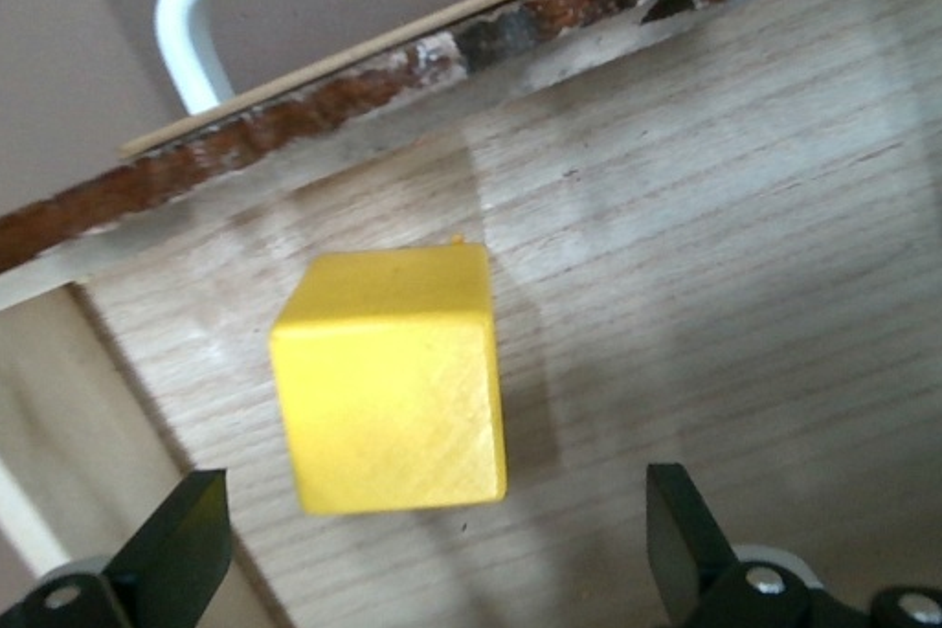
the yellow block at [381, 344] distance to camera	15.4cm
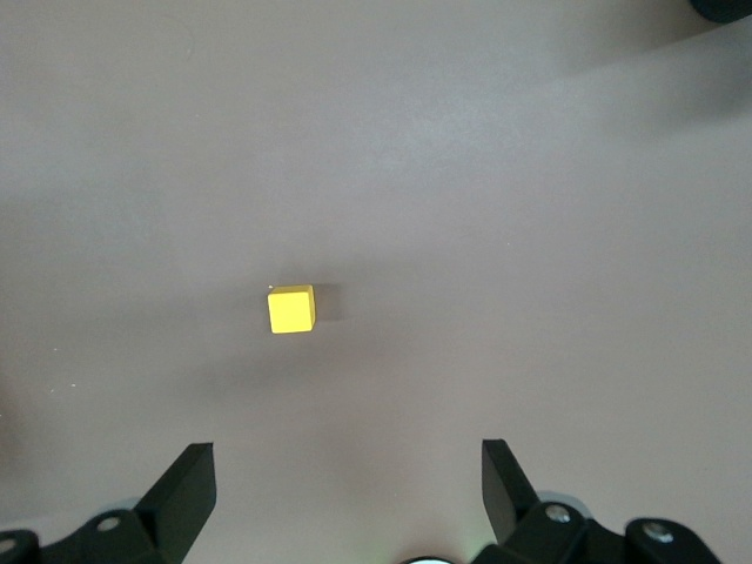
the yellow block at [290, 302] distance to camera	54.4cm
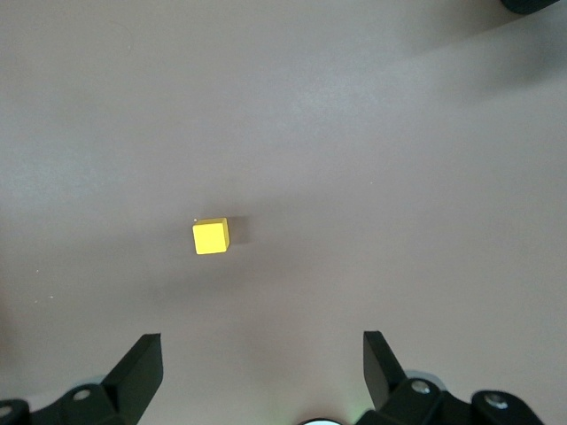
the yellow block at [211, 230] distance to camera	55.1cm
